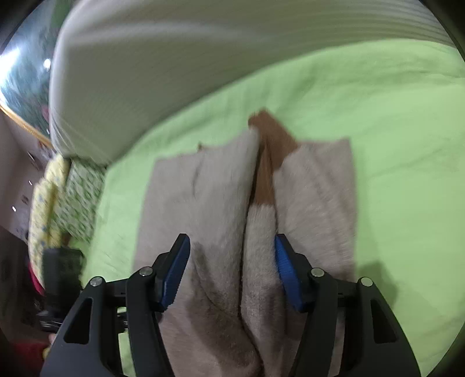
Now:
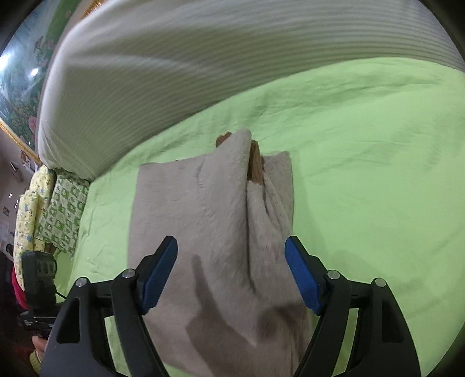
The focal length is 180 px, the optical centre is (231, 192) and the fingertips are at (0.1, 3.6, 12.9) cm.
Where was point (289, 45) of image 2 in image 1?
[334, 11]
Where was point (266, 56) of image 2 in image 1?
[310, 22]
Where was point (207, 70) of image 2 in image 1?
[234, 35]
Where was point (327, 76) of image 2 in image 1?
[384, 53]
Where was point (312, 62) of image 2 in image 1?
[365, 34]
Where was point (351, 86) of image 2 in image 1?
[410, 68]
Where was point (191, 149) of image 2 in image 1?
[220, 131]
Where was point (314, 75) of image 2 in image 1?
[370, 49]
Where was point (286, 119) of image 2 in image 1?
[339, 98]
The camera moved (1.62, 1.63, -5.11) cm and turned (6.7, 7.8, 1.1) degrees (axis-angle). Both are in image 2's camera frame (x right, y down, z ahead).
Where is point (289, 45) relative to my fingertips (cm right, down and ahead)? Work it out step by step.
Same point in image 1: (334, 11)
Lens distortion: too large to triangulate
Estimated depth ~ 17.8 cm
Right of the camera ~ 8.1 cm
Down from the camera ~ -20.9 cm
Offset = (right, down, depth) - fingertips = (8.1, -20.9, 17.8) - (0.1, 3.6, 12.9) = (8.0, -24.5, 4.9) cm
Between the fingers? no
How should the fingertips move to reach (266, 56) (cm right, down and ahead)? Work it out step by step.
Same point in image 1: (310, 22)
Lens distortion: too large to triangulate
Estimated depth ~ 20.0 cm
Right of the camera ~ 5.1 cm
Down from the camera ~ -19.6 cm
Offset = (right, down, depth) - fingertips = (5.1, -19.6, 20.0) - (0.1, 3.6, 12.9) = (5.0, -23.2, 7.1) cm
Between the fingers? no
